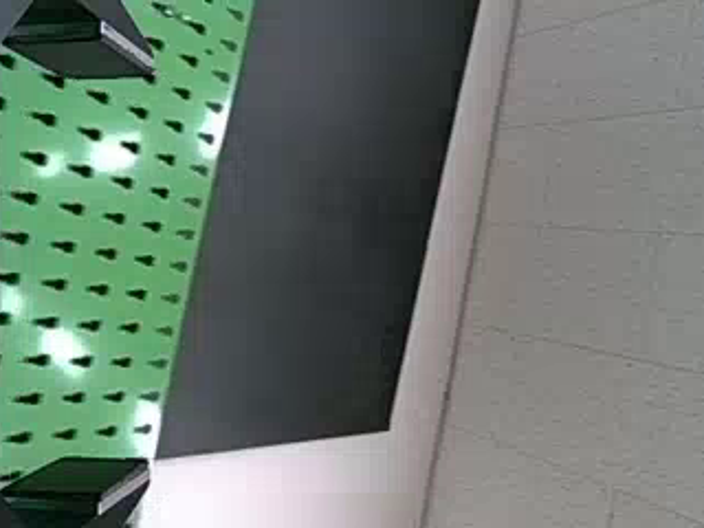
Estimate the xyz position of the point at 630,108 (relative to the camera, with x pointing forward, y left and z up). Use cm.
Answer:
(111.8, -68.8, 38.5)

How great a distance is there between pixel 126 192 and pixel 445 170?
829 mm

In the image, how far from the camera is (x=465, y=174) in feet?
4.359

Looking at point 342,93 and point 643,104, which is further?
point 643,104

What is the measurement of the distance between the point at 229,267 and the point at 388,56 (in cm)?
57.1

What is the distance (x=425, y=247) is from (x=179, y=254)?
0.640 meters

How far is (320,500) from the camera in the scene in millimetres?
1073

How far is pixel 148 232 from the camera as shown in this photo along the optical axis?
2.287ft

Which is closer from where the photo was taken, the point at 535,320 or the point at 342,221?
the point at 342,221

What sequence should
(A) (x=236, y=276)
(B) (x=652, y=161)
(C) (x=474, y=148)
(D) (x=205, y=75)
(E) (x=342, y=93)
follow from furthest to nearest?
(C) (x=474, y=148) > (B) (x=652, y=161) > (E) (x=342, y=93) > (A) (x=236, y=276) > (D) (x=205, y=75)

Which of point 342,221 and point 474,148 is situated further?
point 474,148

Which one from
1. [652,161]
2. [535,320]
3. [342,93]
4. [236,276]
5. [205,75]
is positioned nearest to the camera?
[205,75]

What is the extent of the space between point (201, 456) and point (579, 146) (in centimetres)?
113.5

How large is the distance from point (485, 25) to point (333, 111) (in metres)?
0.666

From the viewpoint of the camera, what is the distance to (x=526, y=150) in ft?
4.323

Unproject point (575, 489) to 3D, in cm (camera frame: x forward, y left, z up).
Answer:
(106.7, -52.6, -53.2)

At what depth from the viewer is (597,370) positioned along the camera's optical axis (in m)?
1.077

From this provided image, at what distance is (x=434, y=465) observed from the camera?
136.3 centimetres

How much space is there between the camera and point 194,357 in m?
0.835

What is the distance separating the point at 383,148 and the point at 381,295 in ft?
1.101

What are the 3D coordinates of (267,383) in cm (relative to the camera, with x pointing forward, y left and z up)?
(94.1, 16.3, -23.4)

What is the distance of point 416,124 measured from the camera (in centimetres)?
111.6

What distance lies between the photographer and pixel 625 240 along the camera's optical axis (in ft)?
3.529
